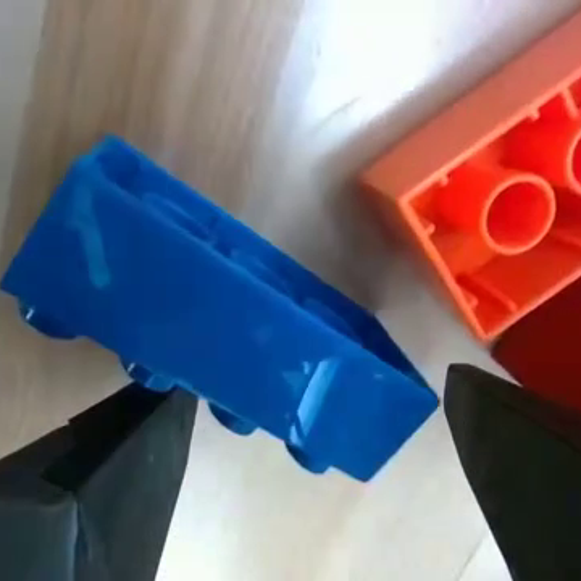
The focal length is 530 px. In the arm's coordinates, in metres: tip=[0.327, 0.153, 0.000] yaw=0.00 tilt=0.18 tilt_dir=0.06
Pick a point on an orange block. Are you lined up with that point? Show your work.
Orange block: pixel (576, 154)
Where the gripper would land: (326, 381)
Gap right in the image ≈ 0.040 m
Gap up in the image ≈ 0.047 m
Image right, in the arm's axes = (cos(yaw), sin(yaw)) = (cos(0.00), sin(0.00)) = (1.000, 0.000)
Image up, in the arm's axes = (-sin(yaw), cos(yaw)) = (0.000, 1.000)
Move = gap right × image right + gap up × image up = 0.040 × (1.000, 0.000) + 0.047 × (0.000, 1.000) = (0.040, 0.047) m
Target = tip + move = (0.327, 0.153) + (0.040, 0.047) = (0.367, 0.200) m
Distance to move = √(0.040² + 0.047²) = 0.062 m
Lined up (within 0.02 m)? 0.062 ≥ 0.02, so no
